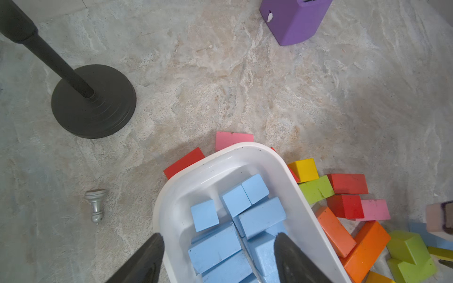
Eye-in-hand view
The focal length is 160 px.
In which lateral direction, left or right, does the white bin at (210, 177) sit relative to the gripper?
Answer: left
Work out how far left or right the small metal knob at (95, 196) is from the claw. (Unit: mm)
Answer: left 153 mm
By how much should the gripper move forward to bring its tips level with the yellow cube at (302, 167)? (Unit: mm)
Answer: approximately 133 mm
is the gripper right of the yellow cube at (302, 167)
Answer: no
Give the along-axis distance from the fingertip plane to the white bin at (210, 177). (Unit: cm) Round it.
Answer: approximately 13 cm
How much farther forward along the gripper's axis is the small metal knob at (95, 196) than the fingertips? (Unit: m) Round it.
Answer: approximately 0.09 m
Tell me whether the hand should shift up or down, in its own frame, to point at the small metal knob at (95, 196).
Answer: down
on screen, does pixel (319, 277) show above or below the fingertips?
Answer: below
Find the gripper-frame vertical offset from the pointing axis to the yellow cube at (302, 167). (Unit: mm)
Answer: down 40 mm
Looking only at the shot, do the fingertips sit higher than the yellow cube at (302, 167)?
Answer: no
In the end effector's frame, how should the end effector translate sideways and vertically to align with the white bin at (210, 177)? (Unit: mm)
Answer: left 15 mm and down 53 mm
